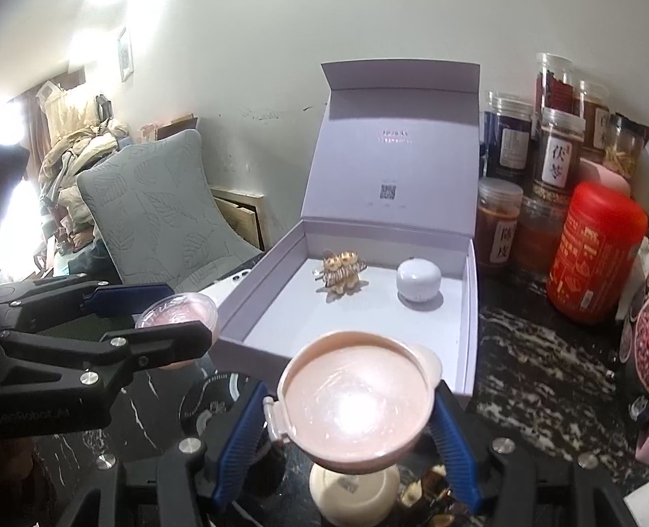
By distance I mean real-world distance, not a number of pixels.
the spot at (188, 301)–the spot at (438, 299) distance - 0.268m
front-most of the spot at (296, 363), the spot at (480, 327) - the spot at (296, 363)
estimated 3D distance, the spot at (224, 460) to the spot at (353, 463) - 0.041m
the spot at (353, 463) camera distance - 0.082m
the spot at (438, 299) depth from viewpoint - 0.332m
